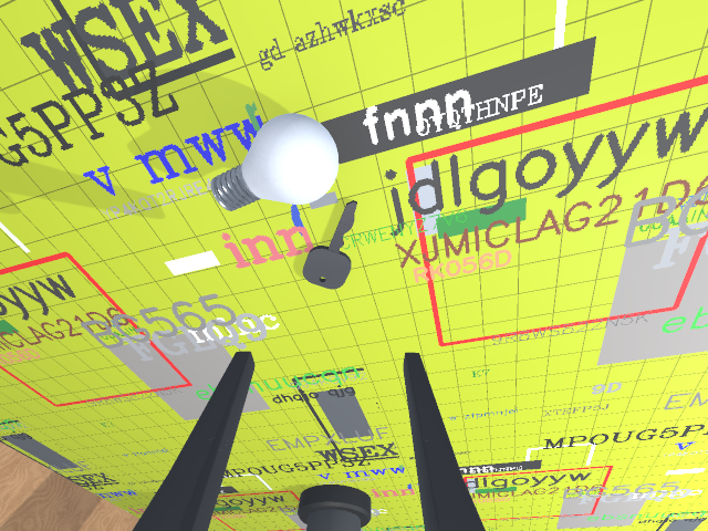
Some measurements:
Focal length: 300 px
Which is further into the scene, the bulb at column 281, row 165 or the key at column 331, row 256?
the key
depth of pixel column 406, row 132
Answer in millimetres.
136 millimetres
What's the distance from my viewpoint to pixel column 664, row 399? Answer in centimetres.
23.9 centimetres
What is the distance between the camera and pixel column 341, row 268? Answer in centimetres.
17.5 centimetres
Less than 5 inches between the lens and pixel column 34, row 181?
no
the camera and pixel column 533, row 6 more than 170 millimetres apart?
no
